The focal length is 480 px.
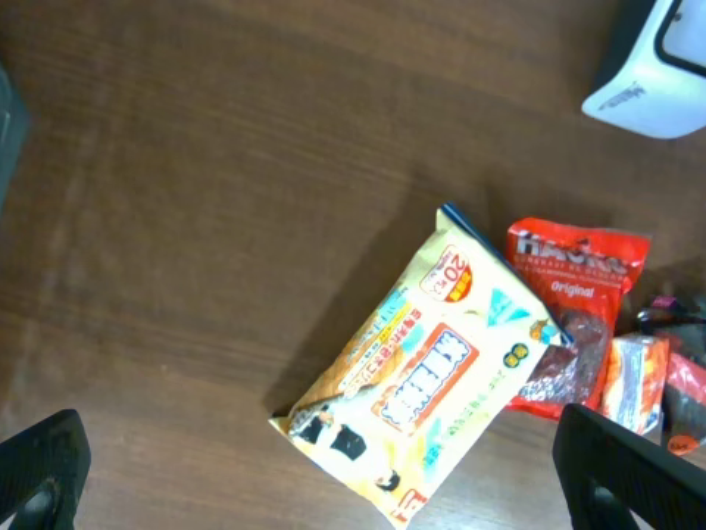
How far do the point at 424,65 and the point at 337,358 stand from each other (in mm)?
240

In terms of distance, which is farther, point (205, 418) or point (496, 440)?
point (496, 440)

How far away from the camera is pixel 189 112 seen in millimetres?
357

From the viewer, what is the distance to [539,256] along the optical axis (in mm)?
368

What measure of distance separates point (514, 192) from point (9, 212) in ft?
1.285

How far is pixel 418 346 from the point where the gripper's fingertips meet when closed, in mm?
257

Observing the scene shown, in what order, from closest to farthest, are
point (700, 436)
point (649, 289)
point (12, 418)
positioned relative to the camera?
point (12, 418) → point (700, 436) → point (649, 289)

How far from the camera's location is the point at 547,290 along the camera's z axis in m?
0.365

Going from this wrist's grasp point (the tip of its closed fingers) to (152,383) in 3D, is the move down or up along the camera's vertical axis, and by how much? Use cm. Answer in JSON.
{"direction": "down", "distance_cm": 5.7}

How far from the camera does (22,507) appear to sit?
0.074 meters

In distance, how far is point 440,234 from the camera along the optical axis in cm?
35.5

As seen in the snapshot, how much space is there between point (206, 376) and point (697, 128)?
42.6cm

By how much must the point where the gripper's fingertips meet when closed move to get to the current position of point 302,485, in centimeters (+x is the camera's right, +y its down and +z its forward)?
(-3.4, 14.1, 28.2)

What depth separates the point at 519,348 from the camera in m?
0.346

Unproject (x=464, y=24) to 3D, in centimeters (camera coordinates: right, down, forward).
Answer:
(8.9, -19.3, 38.8)

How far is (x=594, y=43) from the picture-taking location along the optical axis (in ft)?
1.328

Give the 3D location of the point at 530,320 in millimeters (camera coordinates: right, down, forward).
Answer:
(125, 39, 347)

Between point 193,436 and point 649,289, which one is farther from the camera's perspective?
point 649,289

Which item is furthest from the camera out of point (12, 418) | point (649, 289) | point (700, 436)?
point (649, 289)

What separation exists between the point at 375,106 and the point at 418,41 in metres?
0.063

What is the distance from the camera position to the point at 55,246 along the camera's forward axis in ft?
1.130

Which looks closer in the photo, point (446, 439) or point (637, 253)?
point (446, 439)

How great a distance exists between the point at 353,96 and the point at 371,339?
0.189m

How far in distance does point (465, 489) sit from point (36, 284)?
376 mm

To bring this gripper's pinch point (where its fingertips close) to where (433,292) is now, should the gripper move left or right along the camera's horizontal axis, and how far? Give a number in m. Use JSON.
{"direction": "right", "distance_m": 0.063}

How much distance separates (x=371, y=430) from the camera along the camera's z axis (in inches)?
13.65

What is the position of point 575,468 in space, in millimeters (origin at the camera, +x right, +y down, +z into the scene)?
(42, 38, 91)
